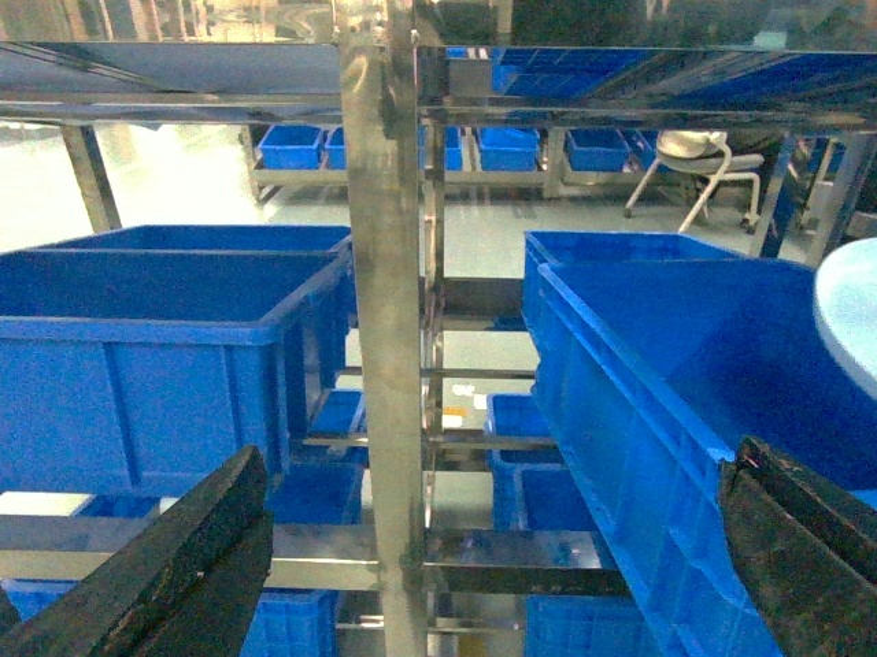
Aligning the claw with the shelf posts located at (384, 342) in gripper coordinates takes 1.9 in to the left and 4.0 in down.
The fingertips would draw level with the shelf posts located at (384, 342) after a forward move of 8.5 in.
